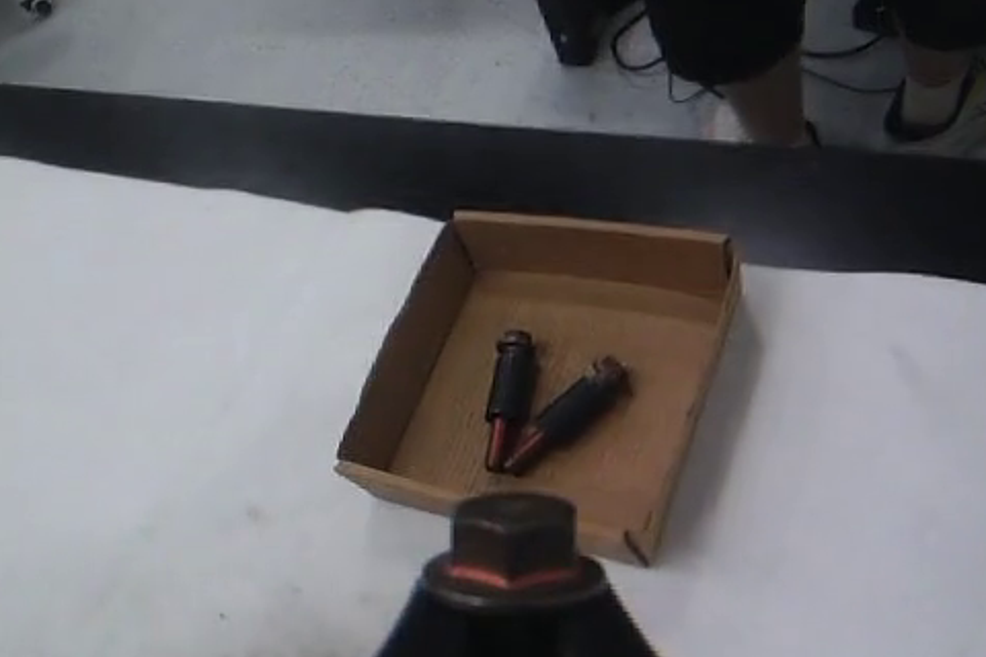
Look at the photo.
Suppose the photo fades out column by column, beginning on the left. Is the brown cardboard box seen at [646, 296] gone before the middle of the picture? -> No
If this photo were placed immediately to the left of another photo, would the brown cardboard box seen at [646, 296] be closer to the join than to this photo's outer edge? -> Yes
